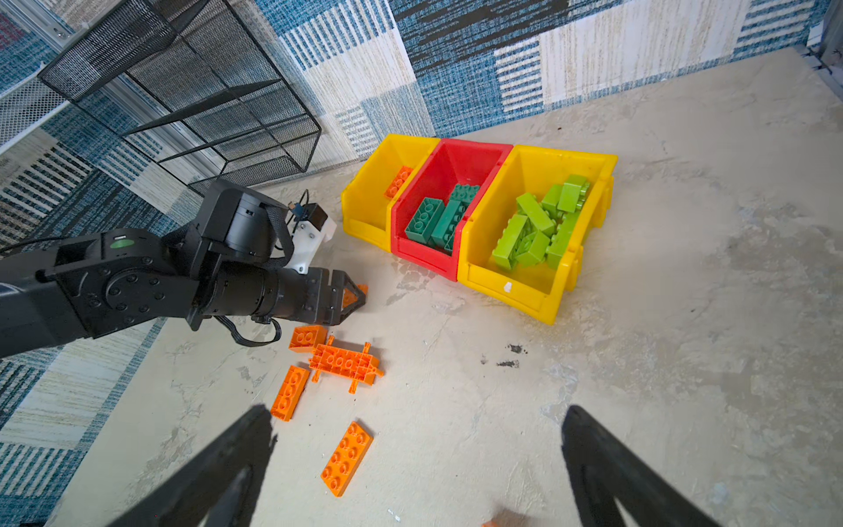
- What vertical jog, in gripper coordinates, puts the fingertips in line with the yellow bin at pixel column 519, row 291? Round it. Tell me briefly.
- Move 3 inches down.
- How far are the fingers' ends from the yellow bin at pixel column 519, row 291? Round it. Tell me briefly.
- Something like 10 inches.
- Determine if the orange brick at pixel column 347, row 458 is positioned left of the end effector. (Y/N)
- Y.
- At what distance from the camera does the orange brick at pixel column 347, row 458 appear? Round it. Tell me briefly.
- That's 13 inches.
